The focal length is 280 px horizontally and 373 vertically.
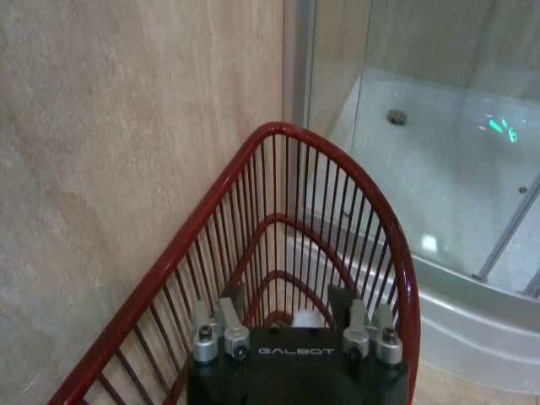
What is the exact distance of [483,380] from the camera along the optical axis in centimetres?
54.3

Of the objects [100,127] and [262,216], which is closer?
[100,127]

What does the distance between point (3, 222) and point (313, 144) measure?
0.299 meters

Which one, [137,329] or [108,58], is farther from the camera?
[137,329]

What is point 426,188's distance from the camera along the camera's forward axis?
446 millimetres

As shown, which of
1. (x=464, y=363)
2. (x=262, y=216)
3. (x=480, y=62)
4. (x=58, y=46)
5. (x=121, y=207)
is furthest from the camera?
(x=464, y=363)

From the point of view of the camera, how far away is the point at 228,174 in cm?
33.4

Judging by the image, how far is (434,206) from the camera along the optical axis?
0.455 metres

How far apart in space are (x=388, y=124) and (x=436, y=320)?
317 millimetres

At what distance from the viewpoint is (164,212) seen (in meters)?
0.276

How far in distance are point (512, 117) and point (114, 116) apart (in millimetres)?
462

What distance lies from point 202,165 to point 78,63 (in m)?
0.153

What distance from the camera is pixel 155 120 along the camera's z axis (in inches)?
9.43

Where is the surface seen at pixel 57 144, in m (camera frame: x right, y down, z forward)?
(-0.137, -0.028, 0.172)

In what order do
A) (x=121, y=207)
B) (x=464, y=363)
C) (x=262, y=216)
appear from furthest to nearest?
(x=464, y=363), (x=262, y=216), (x=121, y=207)

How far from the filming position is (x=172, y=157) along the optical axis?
0.269 m

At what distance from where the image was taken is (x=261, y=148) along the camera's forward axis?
0.394 meters

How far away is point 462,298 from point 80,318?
59.4cm

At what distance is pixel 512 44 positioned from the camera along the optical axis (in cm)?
32.5

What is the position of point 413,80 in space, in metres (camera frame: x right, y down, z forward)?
(0.197, -0.131, 0.385)

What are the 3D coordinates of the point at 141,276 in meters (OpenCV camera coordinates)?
(-0.128, 0.053, 0.265)

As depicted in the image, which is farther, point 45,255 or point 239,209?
point 239,209

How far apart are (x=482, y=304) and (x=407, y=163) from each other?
26.2 centimetres
